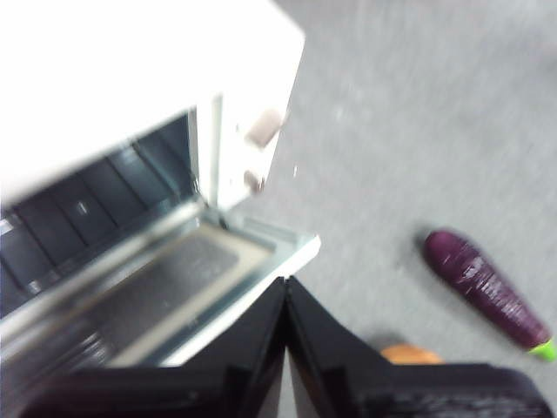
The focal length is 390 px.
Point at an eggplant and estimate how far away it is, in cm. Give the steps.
Location: (486, 290)
Edge pixels: (478, 310), (507, 277)
Span in the image = √((507 − 478)² + (310 − 277)²) = 44 px
Real span ≈ 4.4 cm
Distance from the camera = focal length × real span ÷ span in the image = 390 × 4.4 ÷ 44 = 39.0 cm
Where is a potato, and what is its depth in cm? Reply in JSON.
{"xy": [411, 353], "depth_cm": 33.6}
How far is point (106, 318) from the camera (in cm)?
34.6
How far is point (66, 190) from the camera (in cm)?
34.9
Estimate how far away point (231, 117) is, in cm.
25.1
